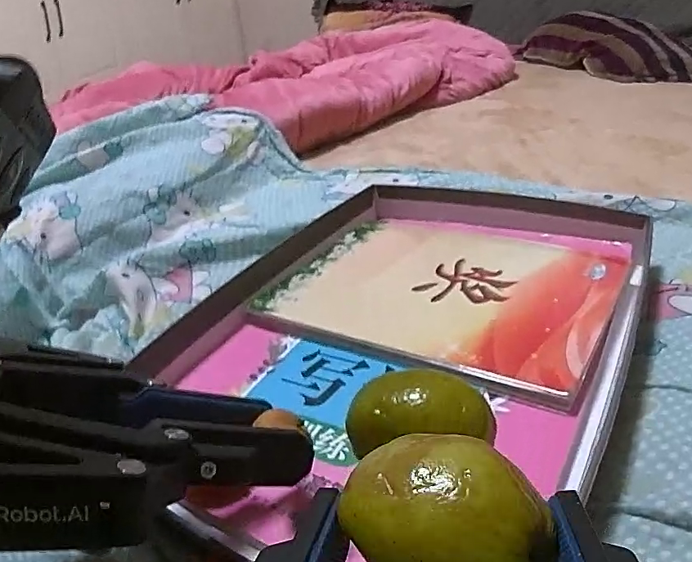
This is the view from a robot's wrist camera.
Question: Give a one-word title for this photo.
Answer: Bedroom

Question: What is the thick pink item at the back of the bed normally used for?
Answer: It is normally used to keep someone warm while they sleep.

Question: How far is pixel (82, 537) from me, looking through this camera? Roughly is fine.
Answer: 3 inches

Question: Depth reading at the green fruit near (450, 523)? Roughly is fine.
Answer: 3 inches

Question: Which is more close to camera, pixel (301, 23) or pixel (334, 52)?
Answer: pixel (334, 52)

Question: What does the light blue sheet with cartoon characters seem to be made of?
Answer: Soft woven fabric

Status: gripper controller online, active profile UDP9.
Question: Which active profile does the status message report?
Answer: The active profile is UDP9.

